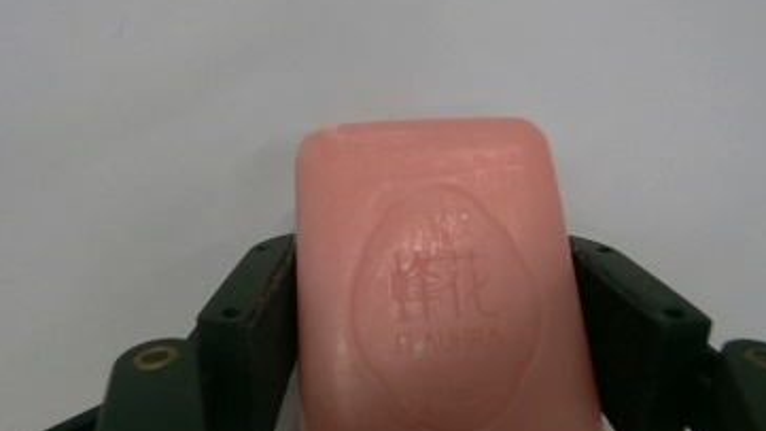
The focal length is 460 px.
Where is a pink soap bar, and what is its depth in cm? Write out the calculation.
Location: (450, 402)
Edges: (300, 312), (578, 306)
Apparent span = sqrt((578 - 300)^2 + (312 - 306)^2) = 278 px
Real span: about 4.9 cm
Depth = focal length * real span / apparent span = 460 * 4.9 / 278 = 8.1 cm
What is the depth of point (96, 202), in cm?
11.4
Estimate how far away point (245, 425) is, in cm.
7.0
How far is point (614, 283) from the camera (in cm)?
7.7
